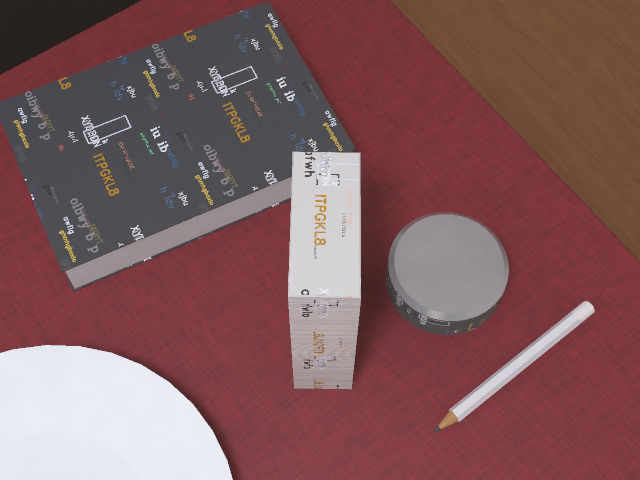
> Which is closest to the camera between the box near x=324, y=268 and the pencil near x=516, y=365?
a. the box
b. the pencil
a. the box
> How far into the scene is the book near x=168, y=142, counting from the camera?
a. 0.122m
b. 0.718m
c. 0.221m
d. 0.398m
b. 0.718m
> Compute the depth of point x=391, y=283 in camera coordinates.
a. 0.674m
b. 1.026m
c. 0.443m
a. 0.674m
